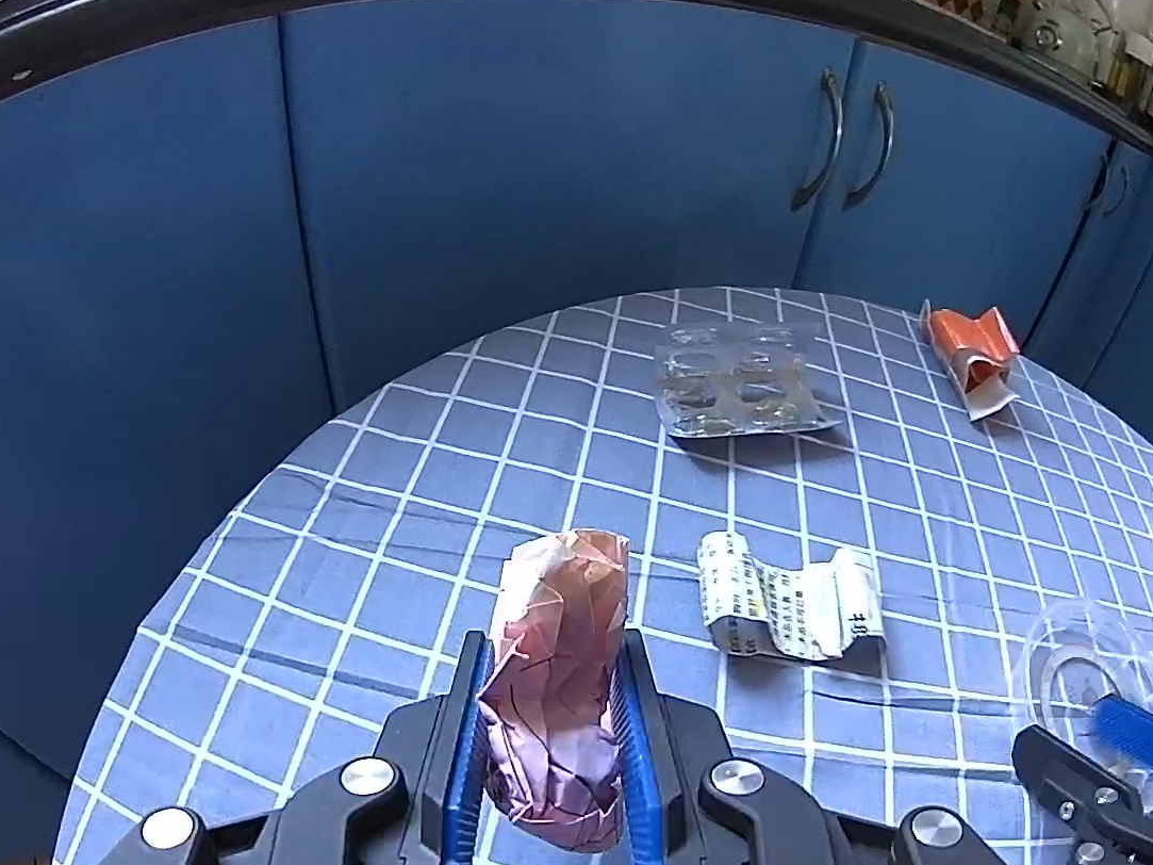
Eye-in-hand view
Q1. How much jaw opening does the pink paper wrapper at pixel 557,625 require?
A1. 1.9 centimeters

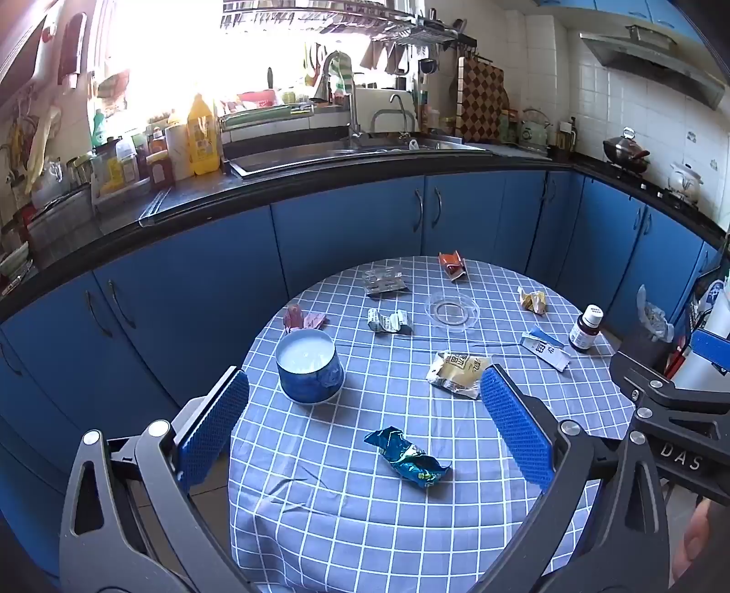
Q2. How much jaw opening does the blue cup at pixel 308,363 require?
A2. 6.8 centimeters

